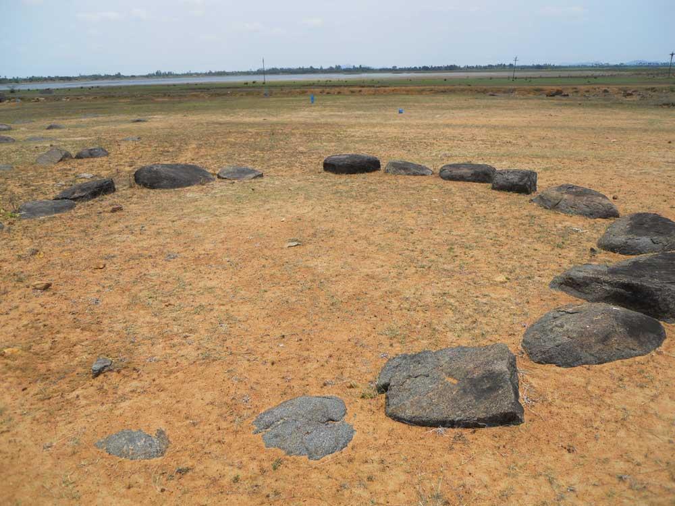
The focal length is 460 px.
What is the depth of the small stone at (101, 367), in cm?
516.0
